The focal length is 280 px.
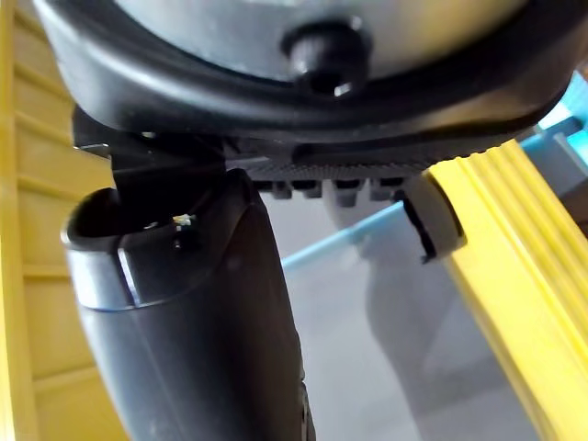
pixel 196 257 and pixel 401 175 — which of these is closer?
pixel 196 257

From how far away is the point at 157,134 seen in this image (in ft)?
0.218

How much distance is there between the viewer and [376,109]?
55 millimetres

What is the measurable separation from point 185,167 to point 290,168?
0.027 metres

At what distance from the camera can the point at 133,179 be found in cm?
6.9

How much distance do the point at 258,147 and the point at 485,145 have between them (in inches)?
2.23

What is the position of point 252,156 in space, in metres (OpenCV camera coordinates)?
(-0.013, -0.018, 0.074)

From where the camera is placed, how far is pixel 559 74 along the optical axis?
0.056 meters

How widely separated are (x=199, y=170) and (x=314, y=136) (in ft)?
0.100

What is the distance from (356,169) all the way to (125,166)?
5.9 centimetres

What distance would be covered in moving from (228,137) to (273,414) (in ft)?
0.231

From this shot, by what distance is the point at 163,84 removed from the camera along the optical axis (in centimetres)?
5.1

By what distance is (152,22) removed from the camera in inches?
1.88

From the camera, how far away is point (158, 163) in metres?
0.068

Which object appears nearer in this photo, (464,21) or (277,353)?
(464,21)

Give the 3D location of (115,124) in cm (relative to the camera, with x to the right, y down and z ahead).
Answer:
(-4.2, -2.3, 6.3)

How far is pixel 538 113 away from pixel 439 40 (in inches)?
1.30

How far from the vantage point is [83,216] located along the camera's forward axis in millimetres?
62

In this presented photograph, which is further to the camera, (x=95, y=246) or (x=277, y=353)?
(x=277, y=353)

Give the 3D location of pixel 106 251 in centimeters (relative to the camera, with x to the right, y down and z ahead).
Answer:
(-3.3, 0.5, 4.7)

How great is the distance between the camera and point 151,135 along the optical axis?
0.218 ft
